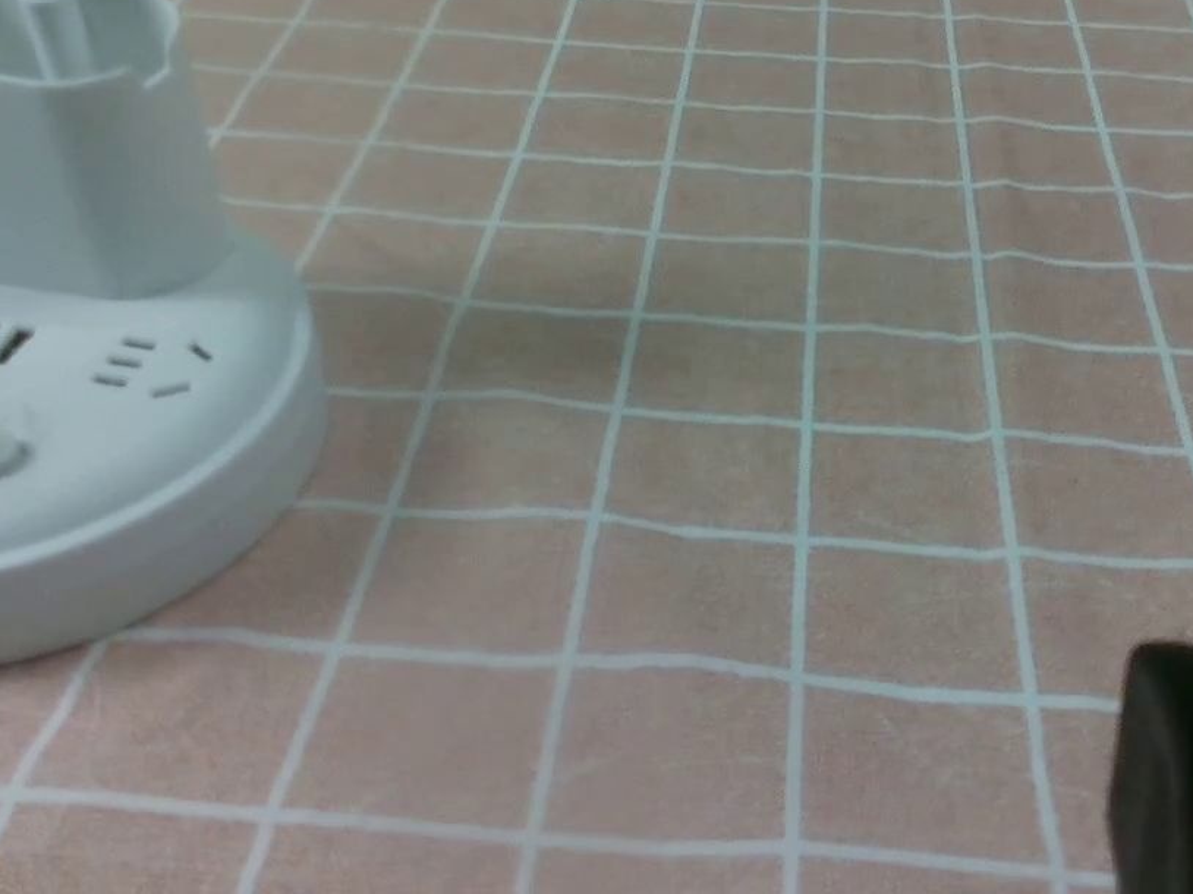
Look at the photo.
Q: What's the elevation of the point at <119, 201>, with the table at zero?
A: 6 centimetres.
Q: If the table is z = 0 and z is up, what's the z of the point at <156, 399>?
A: 3 centimetres.
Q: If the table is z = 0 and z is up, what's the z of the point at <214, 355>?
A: 3 centimetres.
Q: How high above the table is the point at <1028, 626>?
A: 0 centimetres.
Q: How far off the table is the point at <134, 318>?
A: 3 centimetres.
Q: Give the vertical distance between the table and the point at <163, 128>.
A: 7 centimetres.
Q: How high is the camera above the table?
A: 22 centimetres.
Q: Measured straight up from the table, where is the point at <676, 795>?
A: 0 centimetres.
